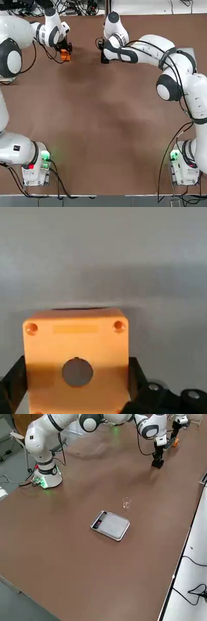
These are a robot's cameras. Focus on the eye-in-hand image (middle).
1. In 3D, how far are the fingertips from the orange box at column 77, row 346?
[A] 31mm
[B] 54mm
A
